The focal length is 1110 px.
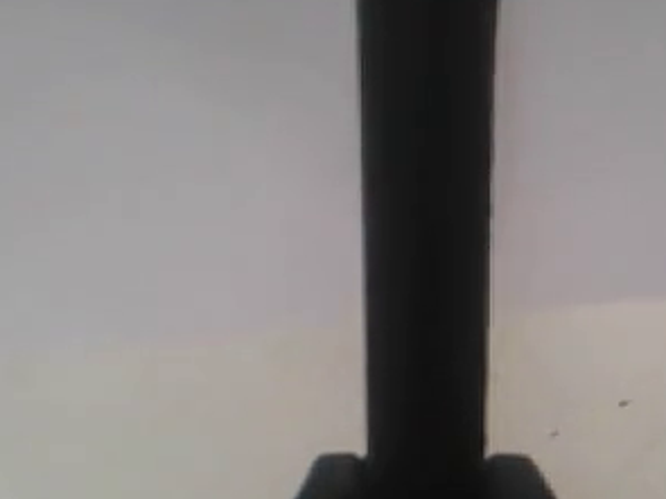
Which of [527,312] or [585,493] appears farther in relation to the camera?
[585,493]

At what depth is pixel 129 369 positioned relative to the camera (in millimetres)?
167

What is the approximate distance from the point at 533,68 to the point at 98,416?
8.3cm

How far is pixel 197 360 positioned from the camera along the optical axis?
0.17 m

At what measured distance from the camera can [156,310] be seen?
162mm

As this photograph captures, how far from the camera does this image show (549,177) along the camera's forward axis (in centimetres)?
15.6

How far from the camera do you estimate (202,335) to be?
16.5 cm

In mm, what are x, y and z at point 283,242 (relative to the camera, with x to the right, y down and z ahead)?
(-7, -1, 158)

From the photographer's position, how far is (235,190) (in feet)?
0.50

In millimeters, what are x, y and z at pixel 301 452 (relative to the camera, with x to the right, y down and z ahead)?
(-5, 33, 179)

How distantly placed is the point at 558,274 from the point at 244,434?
0.06 meters

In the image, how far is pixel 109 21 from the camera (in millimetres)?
139

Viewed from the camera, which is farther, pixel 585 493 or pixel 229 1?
pixel 585 493

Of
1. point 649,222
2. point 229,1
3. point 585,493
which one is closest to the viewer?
point 229,1

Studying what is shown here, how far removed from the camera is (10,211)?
5.98 inches

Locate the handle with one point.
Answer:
(425,89)

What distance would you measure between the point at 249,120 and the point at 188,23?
0.01 m
